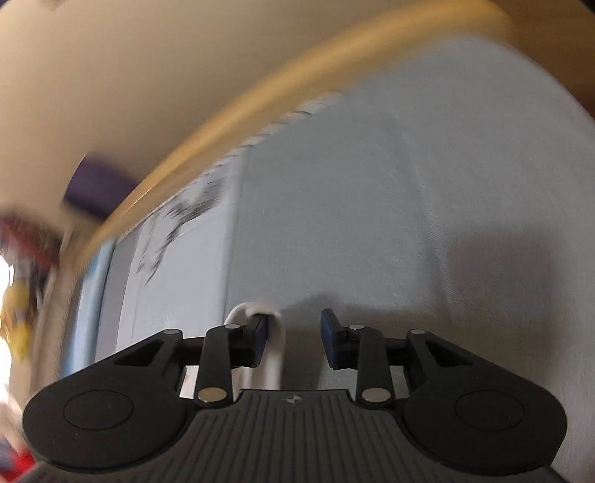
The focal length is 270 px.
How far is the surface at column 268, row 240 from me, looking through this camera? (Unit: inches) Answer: Close to 11.1 inches.
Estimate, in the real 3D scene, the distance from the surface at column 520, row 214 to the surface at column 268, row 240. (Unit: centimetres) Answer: Roughly 22.6 centimetres.
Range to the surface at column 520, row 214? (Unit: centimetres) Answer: Around 14.0 centimetres.
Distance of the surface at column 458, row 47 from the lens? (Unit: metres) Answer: It's about 0.237 metres away.
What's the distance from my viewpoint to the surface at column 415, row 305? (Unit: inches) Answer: About 6.5 inches from the camera.
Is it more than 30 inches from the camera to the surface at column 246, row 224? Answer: No.
